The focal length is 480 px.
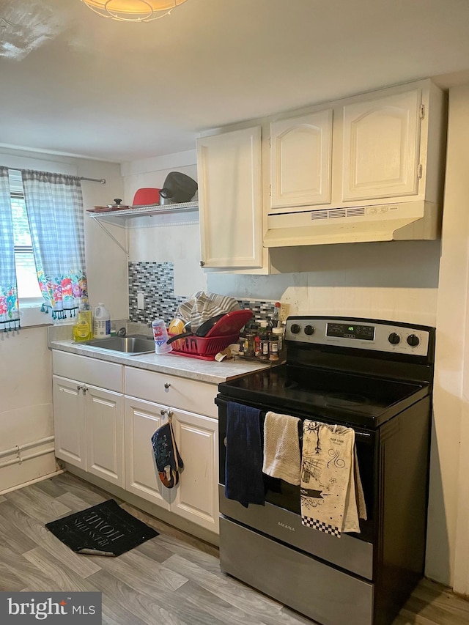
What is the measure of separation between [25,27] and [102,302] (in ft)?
7.28

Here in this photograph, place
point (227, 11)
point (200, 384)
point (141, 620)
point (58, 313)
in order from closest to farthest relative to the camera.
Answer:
point (227, 11), point (141, 620), point (200, 384), point (58, 313)

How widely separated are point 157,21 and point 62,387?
2.38m

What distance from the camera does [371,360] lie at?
225 centimetres

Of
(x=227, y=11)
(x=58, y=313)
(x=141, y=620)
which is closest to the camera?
(x=227, y=11)

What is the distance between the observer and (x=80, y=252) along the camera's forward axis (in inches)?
129

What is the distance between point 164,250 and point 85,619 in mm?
2196

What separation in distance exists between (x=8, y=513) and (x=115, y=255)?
181 centimetres

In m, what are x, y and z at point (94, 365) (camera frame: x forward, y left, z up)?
(2.90, 0.85, -0.32)

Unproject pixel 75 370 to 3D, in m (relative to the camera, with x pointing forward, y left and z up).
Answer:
(3.04, 1.00, -0.37)

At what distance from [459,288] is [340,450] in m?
0.88

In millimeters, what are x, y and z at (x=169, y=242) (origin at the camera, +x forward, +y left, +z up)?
(3318, 448, 485)

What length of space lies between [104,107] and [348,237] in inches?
48.8

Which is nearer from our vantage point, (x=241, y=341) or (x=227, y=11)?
(x=227, y=11)

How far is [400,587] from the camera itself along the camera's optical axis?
1.93 m

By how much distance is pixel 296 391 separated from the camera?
2021 mm

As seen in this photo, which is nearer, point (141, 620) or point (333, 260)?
point (141, 620)

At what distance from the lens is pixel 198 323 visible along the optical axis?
2.66 metres

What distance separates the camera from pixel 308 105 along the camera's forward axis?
2199mm

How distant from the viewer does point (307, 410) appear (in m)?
1.82

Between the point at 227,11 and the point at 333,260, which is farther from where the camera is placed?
the point at 333,260

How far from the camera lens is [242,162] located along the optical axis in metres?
2.47

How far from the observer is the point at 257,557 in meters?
2.05
